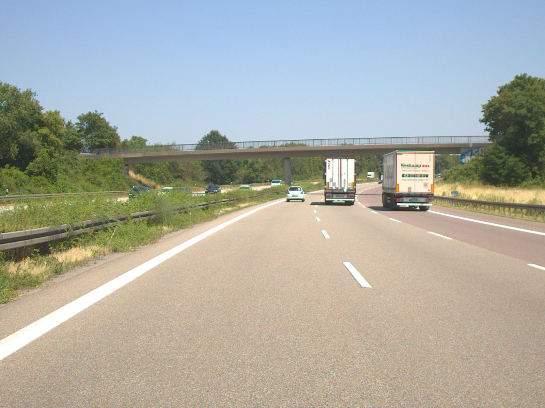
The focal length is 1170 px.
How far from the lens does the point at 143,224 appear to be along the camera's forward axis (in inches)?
1368

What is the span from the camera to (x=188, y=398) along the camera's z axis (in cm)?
855

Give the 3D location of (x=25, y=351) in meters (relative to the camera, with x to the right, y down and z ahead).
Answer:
(-2.31, 1.37, 10.92)

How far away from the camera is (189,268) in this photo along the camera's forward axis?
22.2 metres

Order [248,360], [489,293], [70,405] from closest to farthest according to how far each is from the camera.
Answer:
[70,405], [248,360], [489,293]

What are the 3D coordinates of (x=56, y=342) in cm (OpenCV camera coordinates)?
(-213, 136, 1152)

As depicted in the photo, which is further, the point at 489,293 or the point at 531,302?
the point at 489,293

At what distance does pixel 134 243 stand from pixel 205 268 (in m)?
7.63

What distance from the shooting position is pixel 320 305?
15.4m

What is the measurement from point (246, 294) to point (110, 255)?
31.6 feet

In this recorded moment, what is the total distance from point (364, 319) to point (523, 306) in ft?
9.36

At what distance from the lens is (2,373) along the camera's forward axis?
9.65 metres

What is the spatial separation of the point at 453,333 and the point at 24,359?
4.71 m

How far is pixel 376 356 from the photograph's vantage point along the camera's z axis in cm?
1073

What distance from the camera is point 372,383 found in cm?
928

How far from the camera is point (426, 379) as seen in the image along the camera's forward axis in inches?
373

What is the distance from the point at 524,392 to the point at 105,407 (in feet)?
10.5

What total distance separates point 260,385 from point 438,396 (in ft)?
4.58

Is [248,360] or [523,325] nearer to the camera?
[248,360]

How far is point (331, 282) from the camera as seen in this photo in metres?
19.2

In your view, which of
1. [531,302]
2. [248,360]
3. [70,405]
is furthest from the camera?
[531,302]

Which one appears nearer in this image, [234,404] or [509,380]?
[234,404]

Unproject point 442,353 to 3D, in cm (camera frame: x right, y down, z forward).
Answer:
(161, 141, 1105)
